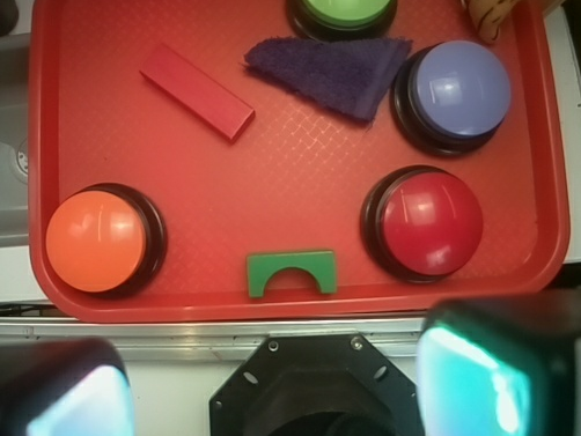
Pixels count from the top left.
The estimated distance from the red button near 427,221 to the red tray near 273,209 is 112 mm.
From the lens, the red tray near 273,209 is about 295 mm away.
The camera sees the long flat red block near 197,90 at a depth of 289 mm.
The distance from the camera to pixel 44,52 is 291 mm.
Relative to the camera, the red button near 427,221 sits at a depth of 270 mm.
